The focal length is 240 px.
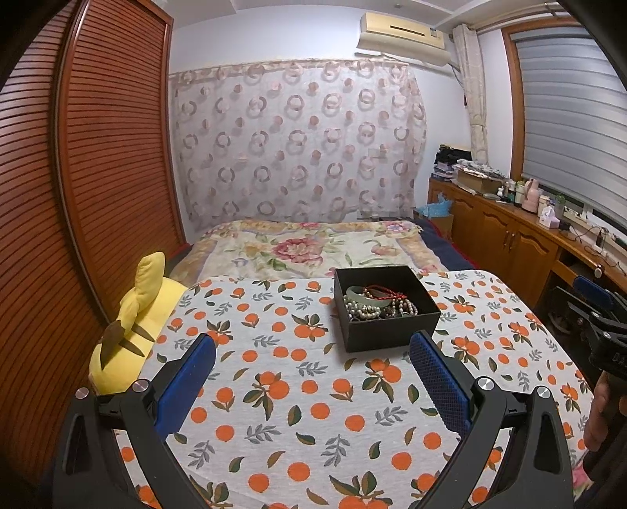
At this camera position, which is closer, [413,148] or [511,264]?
[511,264]

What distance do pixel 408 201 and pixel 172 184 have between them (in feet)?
6.656

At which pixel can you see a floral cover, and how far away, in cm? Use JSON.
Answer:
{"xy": [306, 250], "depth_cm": 123.5}

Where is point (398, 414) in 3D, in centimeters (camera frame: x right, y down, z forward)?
(9.5, 16.6, 22.1)

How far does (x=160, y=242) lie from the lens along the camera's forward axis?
1.013 metres

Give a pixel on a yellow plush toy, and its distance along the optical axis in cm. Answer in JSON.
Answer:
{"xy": [131, 324], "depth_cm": 41.0}

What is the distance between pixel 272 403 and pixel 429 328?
22.6 centimetres

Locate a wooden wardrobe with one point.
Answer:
(78, 175)

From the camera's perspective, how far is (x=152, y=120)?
80.8 centimetres

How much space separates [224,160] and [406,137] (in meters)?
1.681

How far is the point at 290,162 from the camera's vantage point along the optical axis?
198.6 centimetres

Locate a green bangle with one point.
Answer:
[366, 294]

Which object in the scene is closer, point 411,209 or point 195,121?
point 195,121

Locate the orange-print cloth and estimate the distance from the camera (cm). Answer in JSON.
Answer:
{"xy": [274, 376], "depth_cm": 27.5}

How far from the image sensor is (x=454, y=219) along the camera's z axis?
180.3 centimetres

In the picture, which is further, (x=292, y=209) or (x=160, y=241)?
(x=292, y=209)

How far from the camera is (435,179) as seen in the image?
2042 mm

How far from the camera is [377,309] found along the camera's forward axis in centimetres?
34.9

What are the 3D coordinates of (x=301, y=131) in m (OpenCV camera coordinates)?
(-0.106, -1.173, 1.860)

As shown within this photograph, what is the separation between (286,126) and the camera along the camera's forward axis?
6.000 feet

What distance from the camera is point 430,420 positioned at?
0.207 metres

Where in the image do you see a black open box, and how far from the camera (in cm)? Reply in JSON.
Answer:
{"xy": [386, 333], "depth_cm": 29.2}

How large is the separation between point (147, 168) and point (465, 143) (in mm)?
2675
